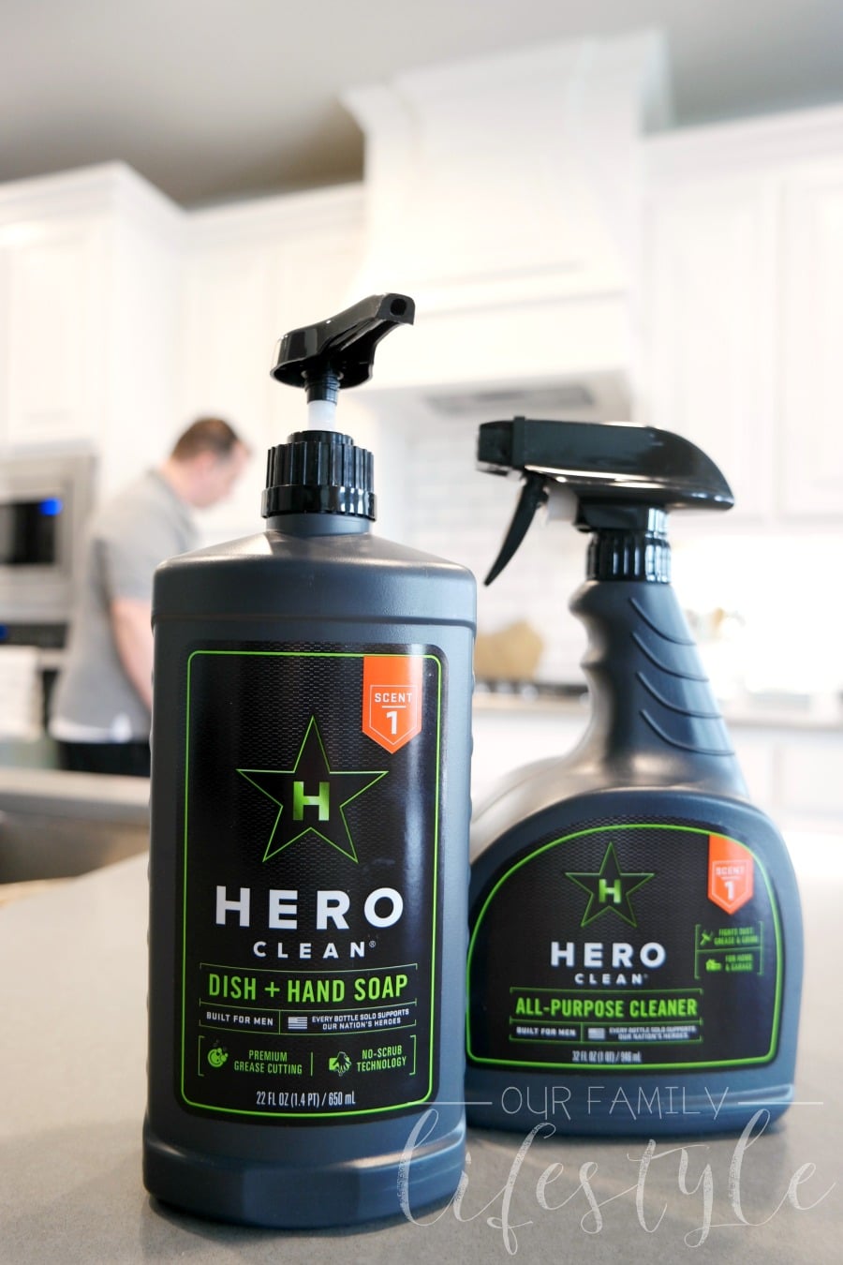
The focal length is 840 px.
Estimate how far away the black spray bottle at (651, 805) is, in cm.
33.5
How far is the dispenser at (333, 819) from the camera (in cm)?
26.7
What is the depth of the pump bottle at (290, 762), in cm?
26.7
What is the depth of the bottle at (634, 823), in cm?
33.5
